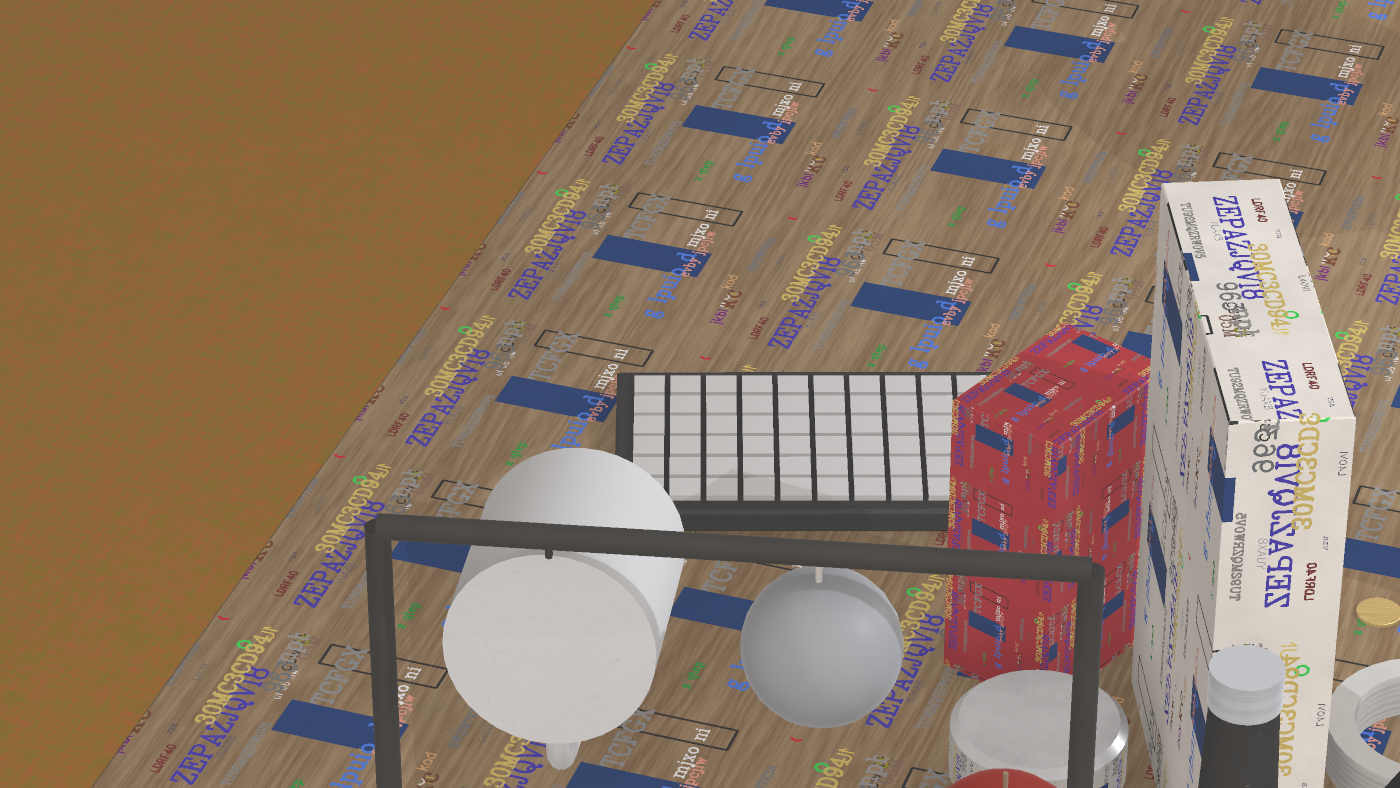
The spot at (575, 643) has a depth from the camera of 6.7ft.
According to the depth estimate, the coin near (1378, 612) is 8.1ft from the camera.
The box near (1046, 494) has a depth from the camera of 7.7ft.
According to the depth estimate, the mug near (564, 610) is 6.6ft from the camera.
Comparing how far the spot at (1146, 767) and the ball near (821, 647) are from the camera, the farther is the spot at (1146, 767).
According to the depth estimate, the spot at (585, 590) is 6.6ft from the camera.
